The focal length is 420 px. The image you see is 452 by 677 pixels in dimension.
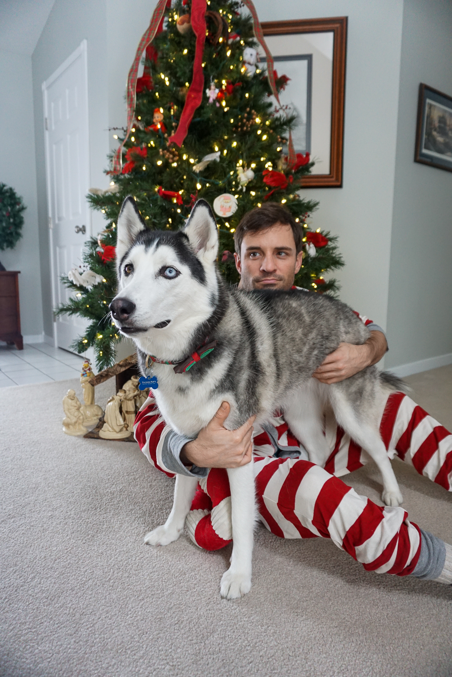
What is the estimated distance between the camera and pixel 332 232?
3256mm

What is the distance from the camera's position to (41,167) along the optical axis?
16.3 ft

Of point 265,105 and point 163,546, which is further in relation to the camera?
point 265,105

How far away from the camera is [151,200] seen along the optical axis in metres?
2.28

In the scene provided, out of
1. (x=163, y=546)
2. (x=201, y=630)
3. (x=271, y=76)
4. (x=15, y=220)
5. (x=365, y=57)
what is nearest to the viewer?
(x=201, y=630)

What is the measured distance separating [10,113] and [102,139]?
7.71 feet

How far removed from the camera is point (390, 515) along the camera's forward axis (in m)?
1.10

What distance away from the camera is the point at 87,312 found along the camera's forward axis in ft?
7.88

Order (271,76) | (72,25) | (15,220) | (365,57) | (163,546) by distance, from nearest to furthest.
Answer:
1. (163,546)
2. (271,76)
3. (365,57)
4. (72,25)
5. (15,220)

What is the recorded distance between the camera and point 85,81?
3.62 m

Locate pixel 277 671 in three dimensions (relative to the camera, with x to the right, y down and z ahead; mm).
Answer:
(111, 724, 902)

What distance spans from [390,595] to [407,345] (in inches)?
106

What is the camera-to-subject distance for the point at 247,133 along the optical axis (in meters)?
2.43

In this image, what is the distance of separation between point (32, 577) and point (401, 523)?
3.39ft

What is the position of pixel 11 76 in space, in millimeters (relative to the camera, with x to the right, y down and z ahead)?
(-2512, -3062, 4863)

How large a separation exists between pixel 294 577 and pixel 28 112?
5729 mm

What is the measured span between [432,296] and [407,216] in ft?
2.63

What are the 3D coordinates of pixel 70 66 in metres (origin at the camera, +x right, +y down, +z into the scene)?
(-1.47, -2.59, 3.95)

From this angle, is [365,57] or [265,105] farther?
[365,57]

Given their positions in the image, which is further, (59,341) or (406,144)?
(59,341)

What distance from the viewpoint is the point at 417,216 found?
3.36 metres

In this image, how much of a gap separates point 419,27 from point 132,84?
2231 millimetres

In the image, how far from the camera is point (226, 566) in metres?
1.26
